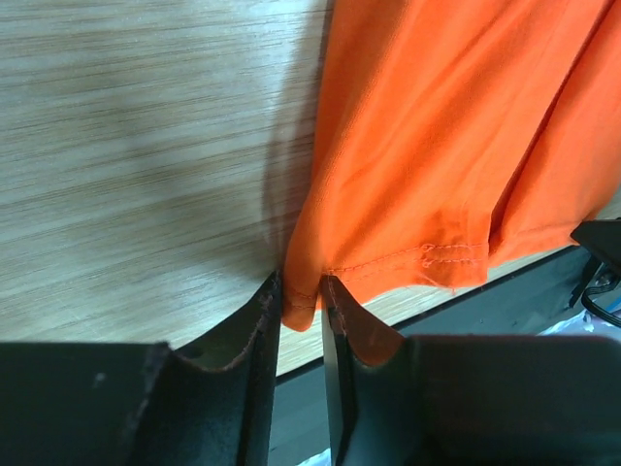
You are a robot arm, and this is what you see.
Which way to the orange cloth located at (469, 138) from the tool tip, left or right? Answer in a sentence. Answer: The side of the gripper that the orange cloth is on is the right.
